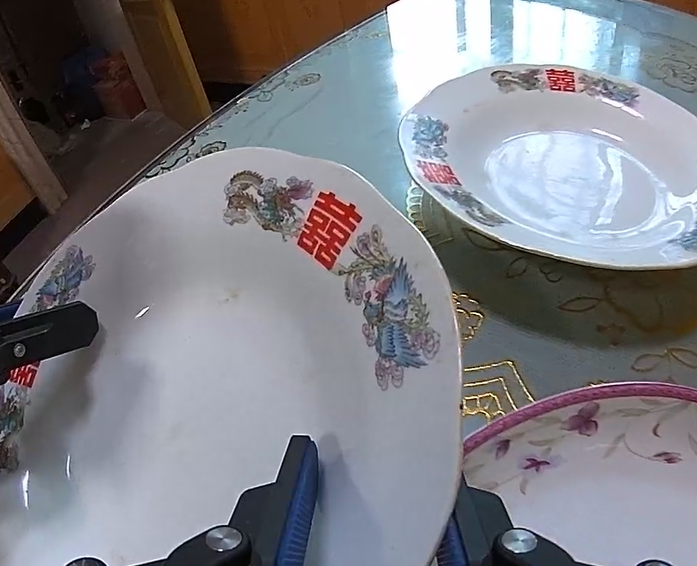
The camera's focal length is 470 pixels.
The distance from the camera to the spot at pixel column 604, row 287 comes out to 21 centimeters.
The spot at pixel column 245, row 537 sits 7 centimeters from the camera.
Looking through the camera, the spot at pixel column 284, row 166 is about 15 centimeters away.
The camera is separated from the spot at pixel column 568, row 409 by 15 centimeters.
